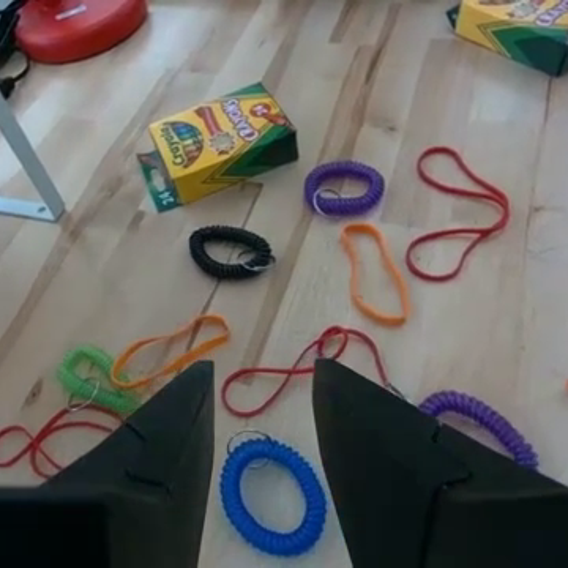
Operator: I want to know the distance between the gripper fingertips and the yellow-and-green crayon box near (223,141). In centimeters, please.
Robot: Approximately 29.3 centimeters.
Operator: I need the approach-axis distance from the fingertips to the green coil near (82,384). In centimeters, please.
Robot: Approximately 17.0 centimeters.
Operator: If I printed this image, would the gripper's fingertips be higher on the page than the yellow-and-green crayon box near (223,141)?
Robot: No.
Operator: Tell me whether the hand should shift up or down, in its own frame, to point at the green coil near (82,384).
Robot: Down.
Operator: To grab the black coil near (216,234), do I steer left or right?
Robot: Left.
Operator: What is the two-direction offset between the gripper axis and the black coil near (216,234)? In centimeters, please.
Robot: Left by 1.3 centimeters / down by 3.0 centimeters.
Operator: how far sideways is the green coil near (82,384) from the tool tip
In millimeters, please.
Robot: Left by 92 millimeters.
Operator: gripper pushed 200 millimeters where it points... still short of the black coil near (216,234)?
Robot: Yes.
